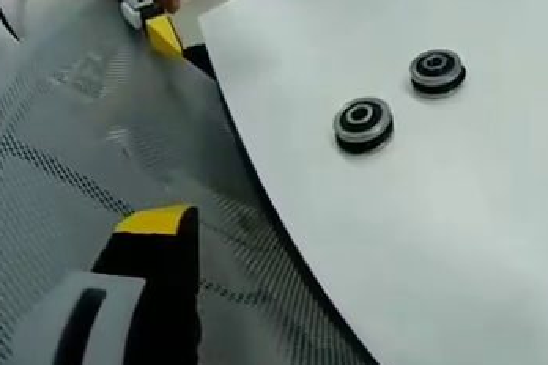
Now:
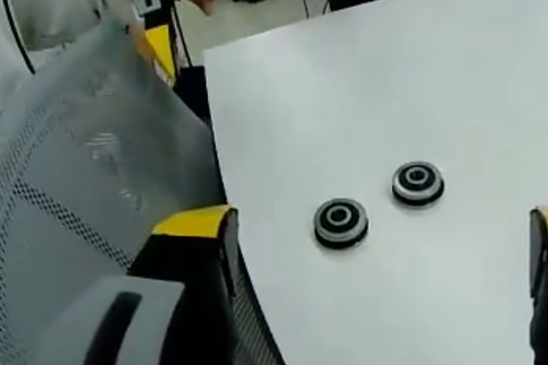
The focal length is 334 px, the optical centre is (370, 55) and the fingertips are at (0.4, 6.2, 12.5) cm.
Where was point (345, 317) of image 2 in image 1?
[382, 223]
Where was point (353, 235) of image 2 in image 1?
[377, 132]
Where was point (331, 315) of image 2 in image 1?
[366, 225]
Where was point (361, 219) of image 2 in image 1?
[384, 115]
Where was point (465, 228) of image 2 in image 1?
[492, 114]
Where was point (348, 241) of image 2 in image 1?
[372, 140]
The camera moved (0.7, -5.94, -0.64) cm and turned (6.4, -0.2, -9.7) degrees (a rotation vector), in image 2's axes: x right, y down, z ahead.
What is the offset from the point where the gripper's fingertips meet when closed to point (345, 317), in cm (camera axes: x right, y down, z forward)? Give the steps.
Same point in image 1: (382, 223)
Lens distortion: too large to triangulate
Depth ≈ 17.7 cm
Right of the camera ≈ -1.7 cm
Down from the camera ≈ 18.0 cm
Offset = (right, down, depth) - fingertips = (-1.7, 18.0, 17.7) - (0.4, 6.2, 12.5) = (-2.1, 11.8, 5.2) cm
Would closing now pinch that exact spot? no
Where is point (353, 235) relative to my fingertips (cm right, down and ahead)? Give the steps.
Same point in image 1: (377, 132)
Lens distortion: too large to triangulate
Depth ≈ 22.5 cm
Right of the camera ≈ -1.3 cm
Down from the camera ≈ 13.5 cm
Offset = (right, down, depth) - fingertips = (-1.3, 13.5, 22.5) - (0.4, 6.2, 12.5) = (-1.7, 7.3, 10.0) cm
Would closing now pinch that exact spot? no
